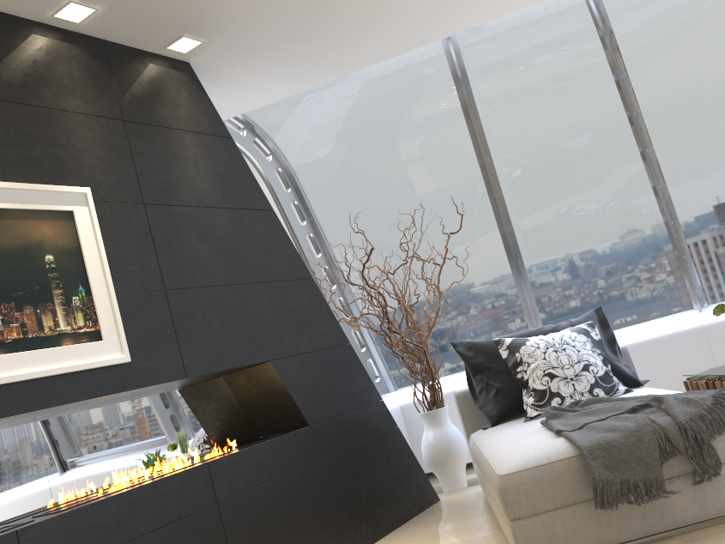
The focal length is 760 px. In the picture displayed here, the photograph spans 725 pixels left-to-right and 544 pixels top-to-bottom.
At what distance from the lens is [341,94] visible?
5990mm

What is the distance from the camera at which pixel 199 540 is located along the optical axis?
3.38 meters

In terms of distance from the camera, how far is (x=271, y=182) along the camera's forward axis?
243 inches

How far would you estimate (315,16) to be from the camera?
419 cm

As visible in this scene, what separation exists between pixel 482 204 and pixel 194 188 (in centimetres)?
287

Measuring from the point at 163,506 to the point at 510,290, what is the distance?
3801mm

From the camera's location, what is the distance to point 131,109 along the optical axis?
3830 millimetres

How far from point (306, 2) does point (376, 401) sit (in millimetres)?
2415

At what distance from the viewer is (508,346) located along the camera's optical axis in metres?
4.54

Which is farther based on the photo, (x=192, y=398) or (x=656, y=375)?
(x=656, y=375)

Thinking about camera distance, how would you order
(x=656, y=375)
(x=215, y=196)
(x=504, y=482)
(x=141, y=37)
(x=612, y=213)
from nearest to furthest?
1. (x=504, y=482)
2. (x=141, y=37)
3. (x=215, y=196)
4. (x=656, y=375)
5. (x=612, y=213)

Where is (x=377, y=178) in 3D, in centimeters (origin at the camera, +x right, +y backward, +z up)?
(13, -629, 78)

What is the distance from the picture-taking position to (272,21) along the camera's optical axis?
4.10 metres

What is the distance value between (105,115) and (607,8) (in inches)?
148

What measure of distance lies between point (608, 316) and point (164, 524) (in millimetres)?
4220

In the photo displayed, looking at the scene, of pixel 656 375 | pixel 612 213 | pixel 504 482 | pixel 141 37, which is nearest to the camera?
pixel 504 482

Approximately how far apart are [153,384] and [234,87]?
218 cm

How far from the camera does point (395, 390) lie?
6586 millimetres

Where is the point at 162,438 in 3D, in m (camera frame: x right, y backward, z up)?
(-1.01, -3.85, -0.84)

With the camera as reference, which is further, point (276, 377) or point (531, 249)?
point (531, 249)

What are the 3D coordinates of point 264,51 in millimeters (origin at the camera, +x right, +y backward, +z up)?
(-568, -4440, 1280)

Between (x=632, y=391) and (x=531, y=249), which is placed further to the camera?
(x=531, y=249)

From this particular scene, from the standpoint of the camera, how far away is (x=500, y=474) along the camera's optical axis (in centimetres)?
315
